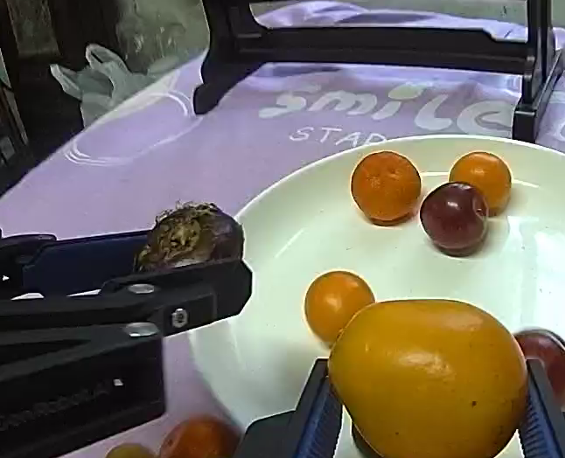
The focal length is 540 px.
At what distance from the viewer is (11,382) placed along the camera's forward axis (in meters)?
0.082

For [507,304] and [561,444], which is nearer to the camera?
[561,444]

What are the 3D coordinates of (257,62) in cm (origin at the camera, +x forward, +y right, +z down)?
(58.8, -3.4, -18.5)

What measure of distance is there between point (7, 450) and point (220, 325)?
0.663ft

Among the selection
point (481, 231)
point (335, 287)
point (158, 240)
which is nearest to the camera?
point (158, 240)

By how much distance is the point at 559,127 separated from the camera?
0.383 m

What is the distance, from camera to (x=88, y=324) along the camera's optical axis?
115mm

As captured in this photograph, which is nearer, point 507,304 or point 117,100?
point 507,304

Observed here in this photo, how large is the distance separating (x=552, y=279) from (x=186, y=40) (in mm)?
1412

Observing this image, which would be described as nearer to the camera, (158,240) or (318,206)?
(158,240)

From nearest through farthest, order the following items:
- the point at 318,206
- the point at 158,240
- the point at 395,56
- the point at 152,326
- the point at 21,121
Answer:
the point at 152,326, the point at 158,240, the point at 318,206, the point at 395,56, the point at 21,121

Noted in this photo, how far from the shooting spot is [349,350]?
0.105m

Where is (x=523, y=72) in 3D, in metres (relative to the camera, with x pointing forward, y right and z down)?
(0.420, 0.203, -0.139)

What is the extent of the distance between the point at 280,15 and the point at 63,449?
704mm

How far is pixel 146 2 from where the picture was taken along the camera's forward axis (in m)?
1.531

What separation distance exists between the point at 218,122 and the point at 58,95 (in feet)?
4.453

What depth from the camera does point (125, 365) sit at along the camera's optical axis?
99 millimetres

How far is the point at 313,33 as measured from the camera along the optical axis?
534 mm

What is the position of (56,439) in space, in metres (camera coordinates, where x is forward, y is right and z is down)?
(0.088, -0.044, 0.037)

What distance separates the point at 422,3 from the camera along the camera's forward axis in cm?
101.2

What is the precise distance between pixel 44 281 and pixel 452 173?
24.9 centimetres

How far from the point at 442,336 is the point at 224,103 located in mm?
505

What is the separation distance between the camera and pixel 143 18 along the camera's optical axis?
1.571 metres
